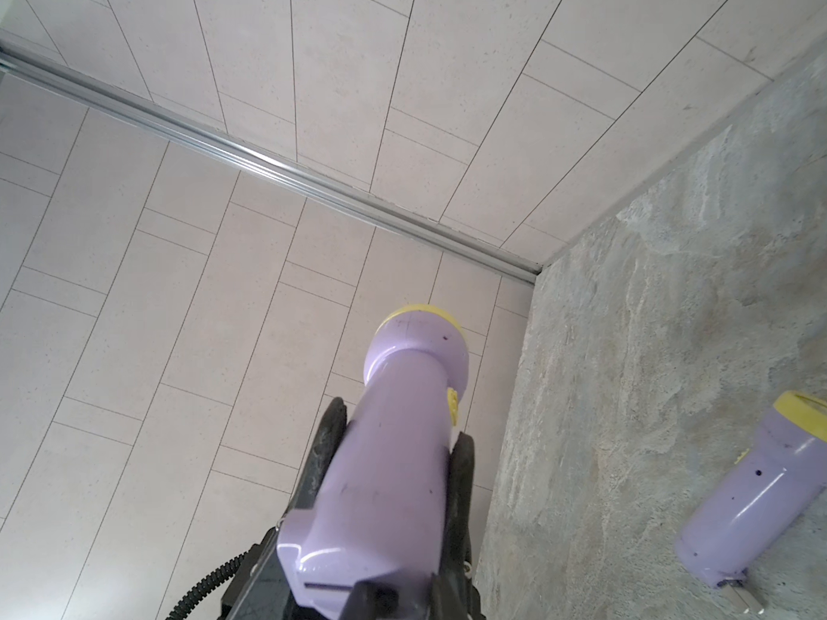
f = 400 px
| remaining stroke from the gripper tips to the lilac flashlight at (814, 444) (cm) | 11.8 |
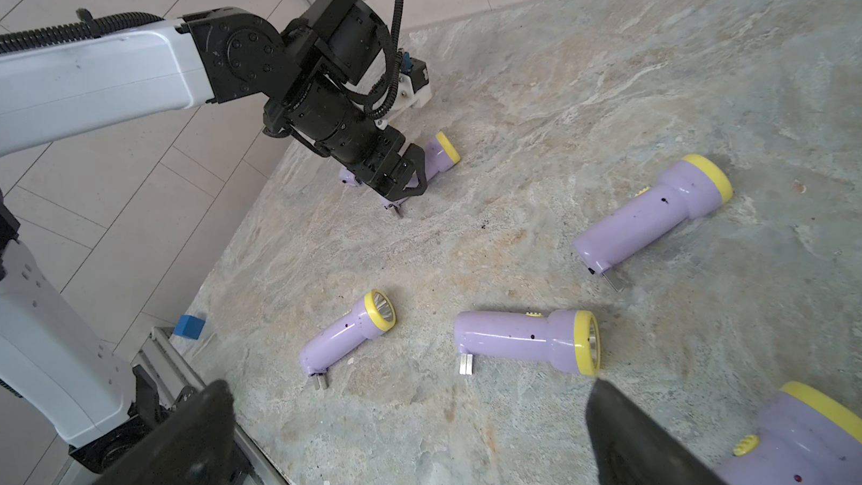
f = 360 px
| remaining stroke from the gripper tips to the lilac flashlight at (368, 319) (cm) | 23.7 |
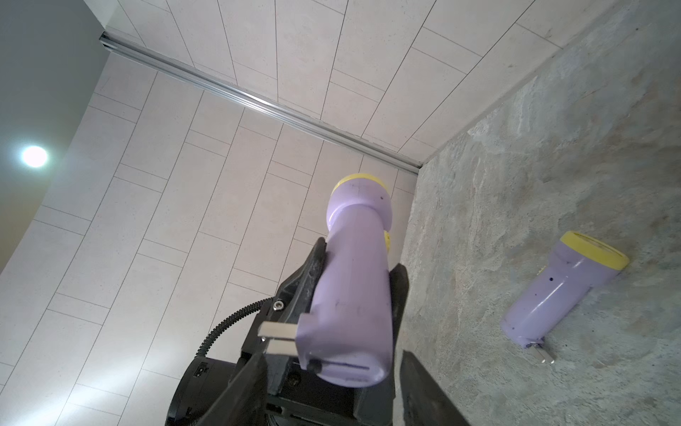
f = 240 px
| remaining stroke from the gripper tips to the lilac flashlight at (585, 262) (cm) | 12.1 |
